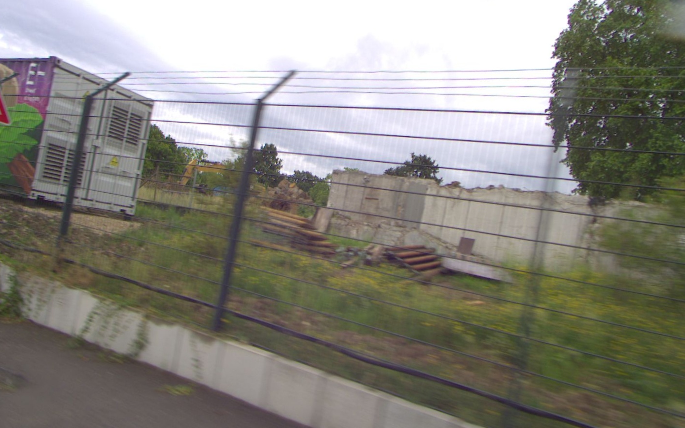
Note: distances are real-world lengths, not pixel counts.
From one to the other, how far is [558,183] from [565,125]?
348 mm

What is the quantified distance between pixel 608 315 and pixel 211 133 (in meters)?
4.33

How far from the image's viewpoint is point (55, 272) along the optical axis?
5325 millimetres

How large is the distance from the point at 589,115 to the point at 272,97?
2.59 meters

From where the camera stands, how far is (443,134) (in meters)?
3.48

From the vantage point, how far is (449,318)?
16.6 feet

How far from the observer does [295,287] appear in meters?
6.12

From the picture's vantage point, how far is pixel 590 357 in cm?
454

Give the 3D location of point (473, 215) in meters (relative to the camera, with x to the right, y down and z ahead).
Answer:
(4.88, 0.08, 18.27)

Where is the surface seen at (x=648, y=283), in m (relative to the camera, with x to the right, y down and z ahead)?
(3.36, 0.74, 5.44)

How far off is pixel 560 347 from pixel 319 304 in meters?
2.49

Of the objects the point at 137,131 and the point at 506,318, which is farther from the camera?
the point at 137,131

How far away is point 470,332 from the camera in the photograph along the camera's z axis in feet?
16.1

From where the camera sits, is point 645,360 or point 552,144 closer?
point 552,144

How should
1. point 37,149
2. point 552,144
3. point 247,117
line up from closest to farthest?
point 552,144, point 247,117, point 37,149

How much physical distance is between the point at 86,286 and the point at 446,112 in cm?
407

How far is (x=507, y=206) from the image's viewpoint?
58.3 feet

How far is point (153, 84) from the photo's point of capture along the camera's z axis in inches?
210

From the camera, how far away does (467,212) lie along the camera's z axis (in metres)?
18.4

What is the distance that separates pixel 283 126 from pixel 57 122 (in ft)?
22.8

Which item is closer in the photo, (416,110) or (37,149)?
(416,110)

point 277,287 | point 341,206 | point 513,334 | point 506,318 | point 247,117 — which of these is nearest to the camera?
point 247,117

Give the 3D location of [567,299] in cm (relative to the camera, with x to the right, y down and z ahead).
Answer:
(244, 90, 532)
